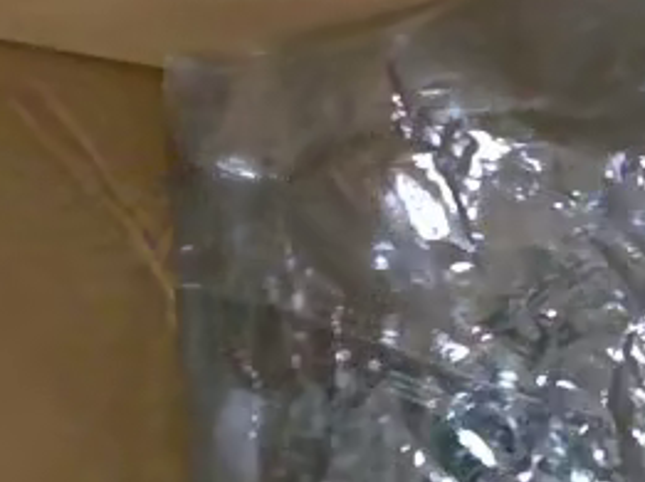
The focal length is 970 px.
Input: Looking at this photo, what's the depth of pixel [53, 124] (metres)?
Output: around 0.240 m
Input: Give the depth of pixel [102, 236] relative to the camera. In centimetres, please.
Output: around 25.2 cm
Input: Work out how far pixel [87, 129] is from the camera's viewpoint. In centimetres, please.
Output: around 24.8 cm
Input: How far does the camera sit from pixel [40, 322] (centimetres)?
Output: around 23.8 cm
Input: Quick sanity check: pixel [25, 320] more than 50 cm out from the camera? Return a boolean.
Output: false
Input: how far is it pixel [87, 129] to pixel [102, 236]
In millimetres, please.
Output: around 27 mm
